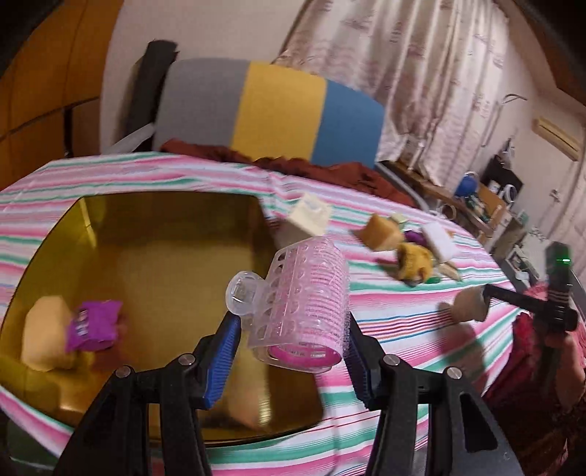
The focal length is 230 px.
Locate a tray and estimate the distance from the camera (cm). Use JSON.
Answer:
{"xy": [164, 234], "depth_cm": 26.6}

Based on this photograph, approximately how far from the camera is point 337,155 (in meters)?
1.014

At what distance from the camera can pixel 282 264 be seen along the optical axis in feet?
0.384

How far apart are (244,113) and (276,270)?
3.129 feet

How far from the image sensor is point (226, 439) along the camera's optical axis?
0.120 meters

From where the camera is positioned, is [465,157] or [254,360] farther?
[465,157]

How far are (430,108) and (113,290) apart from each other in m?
1.631

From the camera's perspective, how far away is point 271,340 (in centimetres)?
8.8

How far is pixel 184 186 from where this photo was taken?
1.170ft

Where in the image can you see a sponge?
[44, 336]

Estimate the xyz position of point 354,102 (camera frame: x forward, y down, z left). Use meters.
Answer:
(0.898, -0.762, -0.332)

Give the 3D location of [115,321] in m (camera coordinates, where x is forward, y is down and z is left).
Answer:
(0.148, 0.058, 0.150)

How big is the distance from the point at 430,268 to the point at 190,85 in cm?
107.5

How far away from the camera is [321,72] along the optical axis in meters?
0.911

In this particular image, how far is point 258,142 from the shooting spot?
903 millimetres

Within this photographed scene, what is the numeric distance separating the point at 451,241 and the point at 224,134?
36.31 inches

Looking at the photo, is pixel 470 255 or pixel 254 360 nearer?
pixel 254 360

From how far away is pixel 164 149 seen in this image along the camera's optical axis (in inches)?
18.46

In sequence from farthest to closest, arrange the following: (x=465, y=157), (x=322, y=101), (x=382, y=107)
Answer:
(x=465, y=157), (x=382, y=107), (x=322, y=101)
